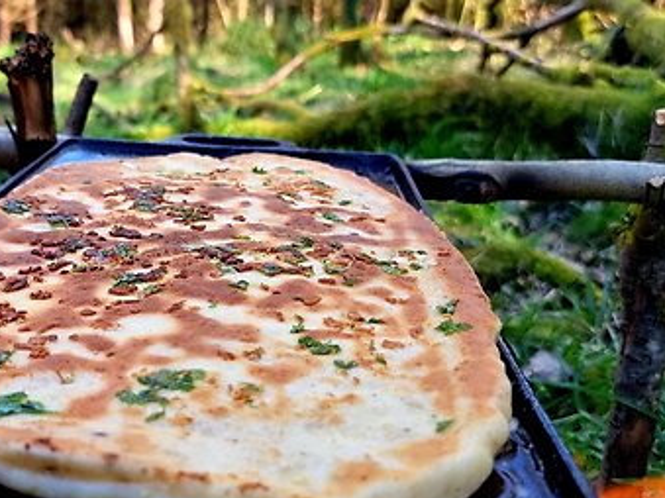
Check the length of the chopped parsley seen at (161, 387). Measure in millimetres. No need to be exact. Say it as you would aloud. Thirty-two millimetres
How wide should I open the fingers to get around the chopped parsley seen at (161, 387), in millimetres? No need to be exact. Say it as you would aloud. Sixteen millimetres
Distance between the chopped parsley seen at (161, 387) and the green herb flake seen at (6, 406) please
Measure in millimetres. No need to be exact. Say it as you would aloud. Fifty-seven millimetres
